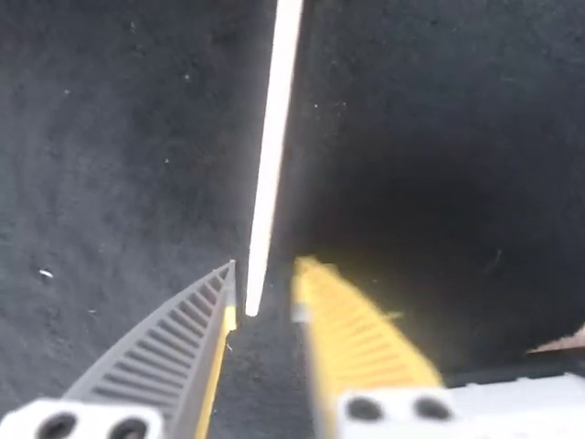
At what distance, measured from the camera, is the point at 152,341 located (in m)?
0.094

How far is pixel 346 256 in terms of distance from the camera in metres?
0.134

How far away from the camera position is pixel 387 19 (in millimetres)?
114

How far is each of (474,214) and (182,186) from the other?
0.297 ft

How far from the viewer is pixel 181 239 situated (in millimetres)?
139

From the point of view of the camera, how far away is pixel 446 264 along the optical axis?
130 mm

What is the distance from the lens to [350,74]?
0.119m

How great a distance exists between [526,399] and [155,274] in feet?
0.412

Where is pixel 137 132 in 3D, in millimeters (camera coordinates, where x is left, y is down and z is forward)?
(45, -26, 131)

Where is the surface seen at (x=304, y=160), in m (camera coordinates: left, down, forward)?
(-0.007, -0.016, 0.127)

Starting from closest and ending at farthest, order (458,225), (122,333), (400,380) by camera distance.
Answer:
(400,380) < (458,225) < (122,333)

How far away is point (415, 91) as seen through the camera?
0.117 meters

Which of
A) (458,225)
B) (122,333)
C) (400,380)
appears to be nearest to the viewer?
(400,380)

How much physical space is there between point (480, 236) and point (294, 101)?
2.71 inches

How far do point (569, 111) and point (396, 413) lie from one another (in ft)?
0.309

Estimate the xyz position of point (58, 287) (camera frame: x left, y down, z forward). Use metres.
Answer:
(0.080, 0.027, 0.150)

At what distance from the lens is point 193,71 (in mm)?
123

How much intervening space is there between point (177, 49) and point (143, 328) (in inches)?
3.10

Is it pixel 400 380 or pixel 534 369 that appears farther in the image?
pixel 534 369

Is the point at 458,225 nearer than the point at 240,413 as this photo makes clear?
Yes

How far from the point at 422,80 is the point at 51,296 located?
0.145 meters

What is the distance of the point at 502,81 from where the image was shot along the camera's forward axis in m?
0.113
